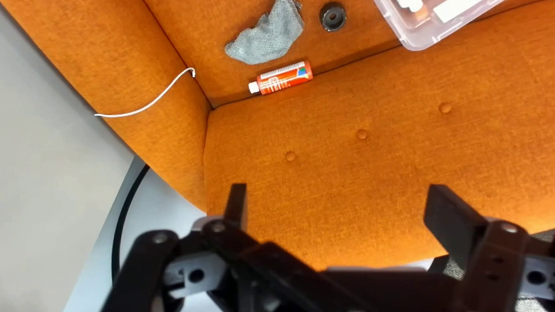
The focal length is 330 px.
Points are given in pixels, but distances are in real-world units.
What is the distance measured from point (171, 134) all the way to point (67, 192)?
0.897 feet

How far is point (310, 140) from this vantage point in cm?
80.7

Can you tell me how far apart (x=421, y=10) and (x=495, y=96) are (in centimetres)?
25.0

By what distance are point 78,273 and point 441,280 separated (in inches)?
29.27

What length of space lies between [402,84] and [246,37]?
39.9cm

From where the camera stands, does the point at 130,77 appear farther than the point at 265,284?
Yes

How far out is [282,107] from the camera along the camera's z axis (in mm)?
891

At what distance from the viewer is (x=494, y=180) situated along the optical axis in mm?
644

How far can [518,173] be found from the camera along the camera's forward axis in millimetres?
638

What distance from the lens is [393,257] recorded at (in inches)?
25.81

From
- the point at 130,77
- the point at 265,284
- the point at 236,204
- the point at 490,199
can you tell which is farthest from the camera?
the point at 130,77

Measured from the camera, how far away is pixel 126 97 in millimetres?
780

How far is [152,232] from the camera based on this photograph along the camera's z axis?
0.109 m

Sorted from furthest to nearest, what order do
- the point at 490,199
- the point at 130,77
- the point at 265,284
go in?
the point at 130,77
the point at 490,199
the point at 265,284

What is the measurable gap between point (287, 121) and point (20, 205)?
0.582 meters

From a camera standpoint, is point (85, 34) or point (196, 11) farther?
point (196, 11)

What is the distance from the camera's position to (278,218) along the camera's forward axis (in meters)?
0.738

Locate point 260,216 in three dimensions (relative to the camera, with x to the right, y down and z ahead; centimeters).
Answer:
(-3.8, 14.0, 75.7)

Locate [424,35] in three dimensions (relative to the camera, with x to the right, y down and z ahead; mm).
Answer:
(332, -274, 744)

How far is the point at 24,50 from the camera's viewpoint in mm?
686

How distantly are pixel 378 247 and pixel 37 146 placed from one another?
0.711 meters

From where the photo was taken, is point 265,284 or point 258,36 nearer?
point 265,284

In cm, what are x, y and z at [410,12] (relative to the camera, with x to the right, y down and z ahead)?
(30.3, -32.6, 74.9)
